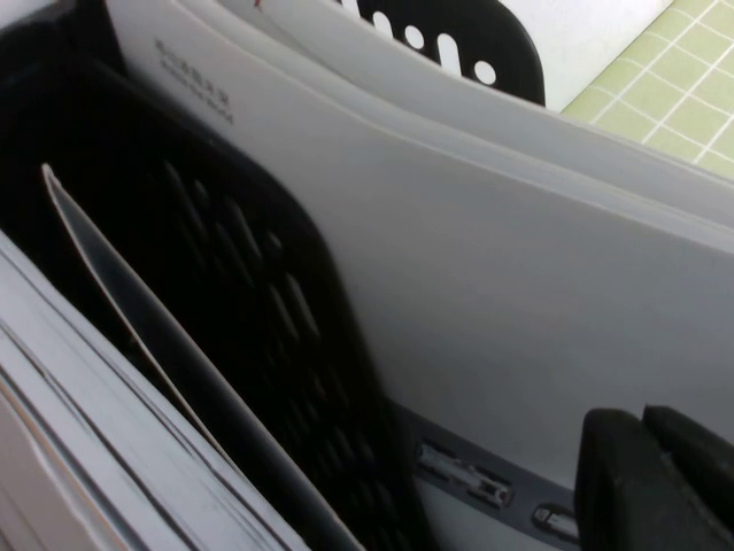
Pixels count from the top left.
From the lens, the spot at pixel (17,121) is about 20 cm away.
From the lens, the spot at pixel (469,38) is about 20 cm away.
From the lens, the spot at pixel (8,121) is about 20 cm away.
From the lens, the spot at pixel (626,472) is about 9 cm away.
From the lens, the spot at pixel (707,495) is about 9 cm away.
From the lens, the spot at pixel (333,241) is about 18 cm away.
